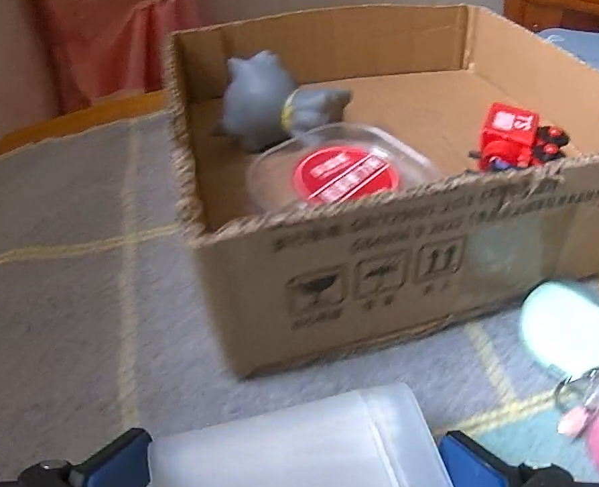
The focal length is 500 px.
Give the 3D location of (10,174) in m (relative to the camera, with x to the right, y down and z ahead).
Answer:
(-0.217, -0.060, 0.331)

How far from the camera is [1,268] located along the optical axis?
0.253 metres

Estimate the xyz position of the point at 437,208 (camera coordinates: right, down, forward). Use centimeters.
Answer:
(4.6, -1.2, 16.4)

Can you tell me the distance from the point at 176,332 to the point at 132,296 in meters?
0.034

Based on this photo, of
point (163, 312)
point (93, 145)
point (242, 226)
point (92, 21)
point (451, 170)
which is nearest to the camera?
point (242, 226)

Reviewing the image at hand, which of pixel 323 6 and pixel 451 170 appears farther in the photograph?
pixel 323 6

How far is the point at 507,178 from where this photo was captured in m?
0.166

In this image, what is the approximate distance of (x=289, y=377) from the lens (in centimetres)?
19.8

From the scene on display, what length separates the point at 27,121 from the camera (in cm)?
59.4

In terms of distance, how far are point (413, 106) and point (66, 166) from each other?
0.821ft

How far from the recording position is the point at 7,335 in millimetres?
218

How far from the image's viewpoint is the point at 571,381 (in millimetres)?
179

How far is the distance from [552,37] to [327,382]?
956 millimetres

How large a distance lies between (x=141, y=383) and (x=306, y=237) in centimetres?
10.1

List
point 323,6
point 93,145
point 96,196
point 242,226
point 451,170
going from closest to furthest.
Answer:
point 242,226 → point 451,170 → point 96,196 → point 93,145 → point 323,6

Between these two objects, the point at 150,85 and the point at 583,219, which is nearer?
the point at 583,219

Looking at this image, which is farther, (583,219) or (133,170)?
(133,170)

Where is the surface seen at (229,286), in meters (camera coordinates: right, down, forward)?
(-0.023, 0.014, 0.160)

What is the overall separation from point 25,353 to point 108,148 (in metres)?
0.180

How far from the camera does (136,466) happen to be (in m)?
0.111

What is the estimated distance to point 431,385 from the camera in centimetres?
19.3

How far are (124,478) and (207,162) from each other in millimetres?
217

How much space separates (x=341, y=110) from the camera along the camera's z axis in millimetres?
275
